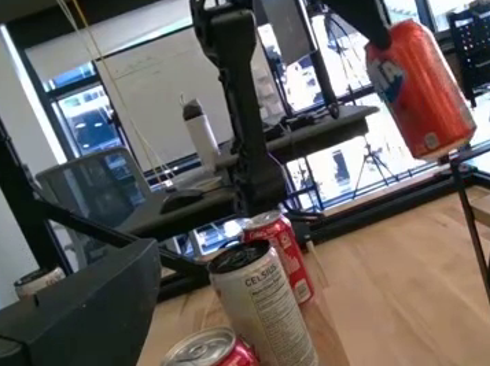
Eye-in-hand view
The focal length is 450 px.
- the red cola can seen at x=408, y=67 real width: 6.0 centimeters
- longest extent of the red cola can seen at x=408, y=67: 11.2 centimeters
